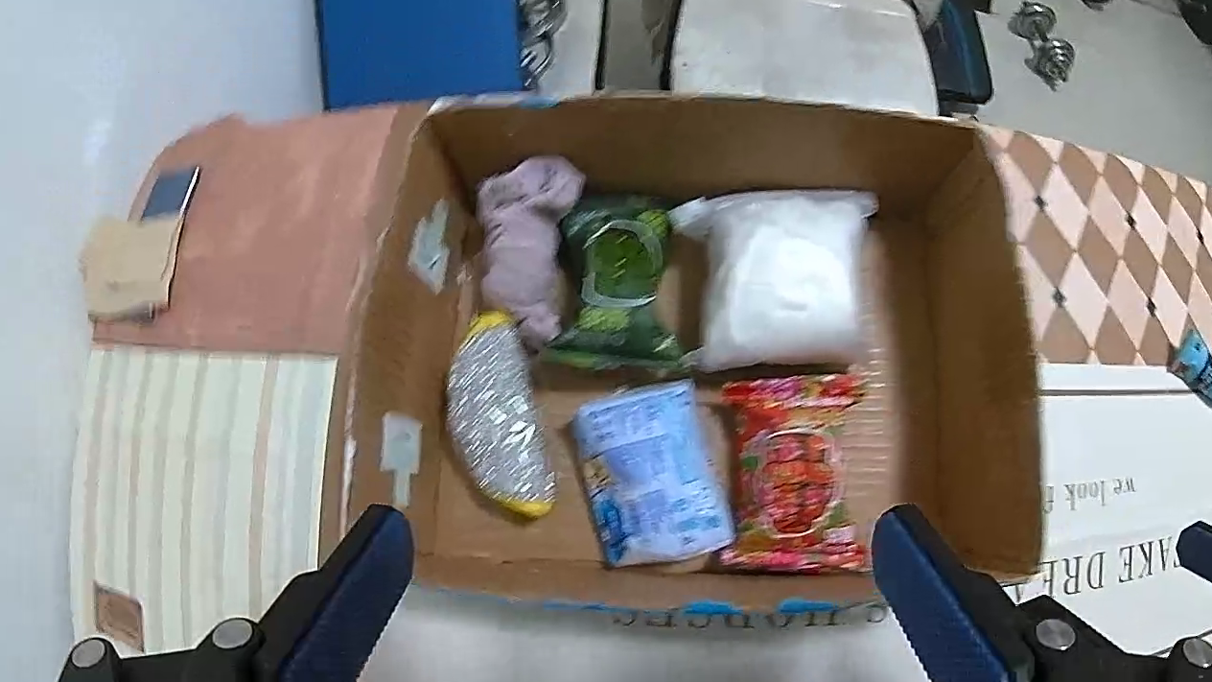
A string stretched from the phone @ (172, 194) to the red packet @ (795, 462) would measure 58.7 centimetres.
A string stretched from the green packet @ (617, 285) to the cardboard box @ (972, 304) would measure 20.9 centimetres.
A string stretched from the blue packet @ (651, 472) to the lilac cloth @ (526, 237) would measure 15.0 centimetres.
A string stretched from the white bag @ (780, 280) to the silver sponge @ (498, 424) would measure 17.4 centimetres.
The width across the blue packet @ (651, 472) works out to 7.3 centimetres.
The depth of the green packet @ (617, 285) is 32.5 centimetres.
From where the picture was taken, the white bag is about 31.2 centimetres away.
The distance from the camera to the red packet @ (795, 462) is 29.9 centimetres.
